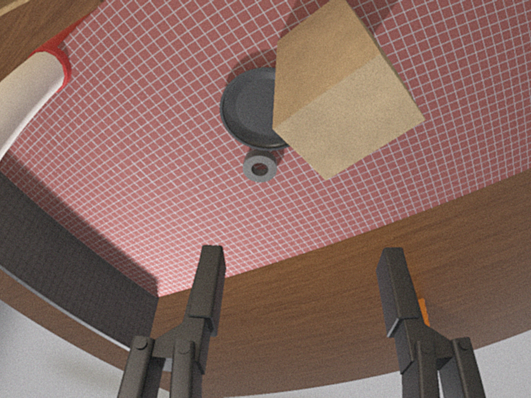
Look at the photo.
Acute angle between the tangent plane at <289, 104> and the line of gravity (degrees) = 0
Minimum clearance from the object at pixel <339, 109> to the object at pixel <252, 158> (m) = 0.16
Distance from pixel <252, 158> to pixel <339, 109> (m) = 0.35
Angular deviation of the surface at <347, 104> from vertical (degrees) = 90
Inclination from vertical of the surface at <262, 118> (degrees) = 90
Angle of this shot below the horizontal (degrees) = 46
